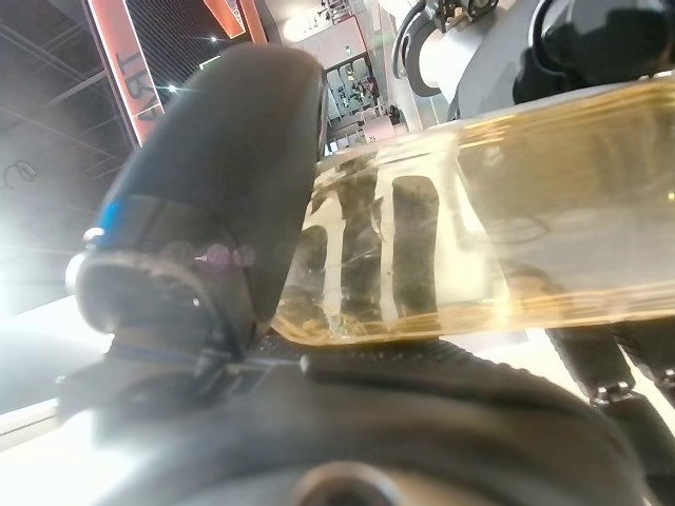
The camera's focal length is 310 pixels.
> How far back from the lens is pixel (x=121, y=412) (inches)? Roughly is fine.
That's 2 in.
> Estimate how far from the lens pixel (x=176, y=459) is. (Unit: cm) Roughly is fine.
About 5 cm from the camera.
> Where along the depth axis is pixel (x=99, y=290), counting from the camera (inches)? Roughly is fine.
2 in from the camera.
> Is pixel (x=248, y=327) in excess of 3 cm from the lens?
yes
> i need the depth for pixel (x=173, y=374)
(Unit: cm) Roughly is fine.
About 6 cm.
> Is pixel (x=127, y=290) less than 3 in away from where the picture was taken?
yes
